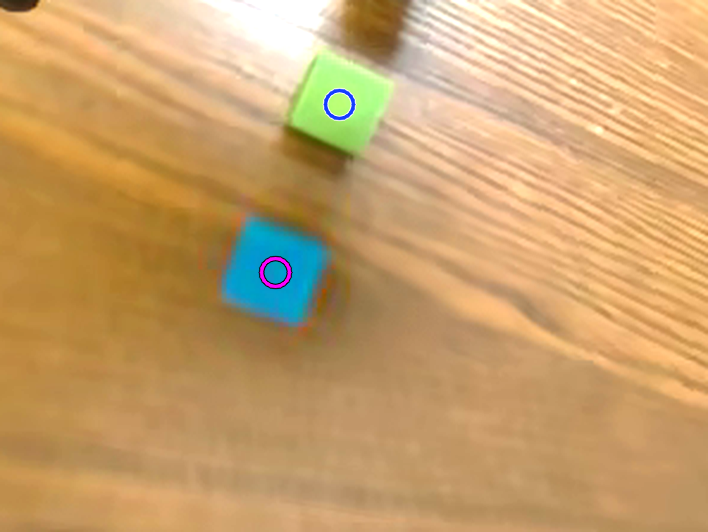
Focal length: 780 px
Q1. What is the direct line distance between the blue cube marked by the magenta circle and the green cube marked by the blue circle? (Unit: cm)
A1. 5.9cm

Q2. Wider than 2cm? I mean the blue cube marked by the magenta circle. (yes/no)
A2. yes

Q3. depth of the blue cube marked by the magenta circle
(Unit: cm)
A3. 25.5cm

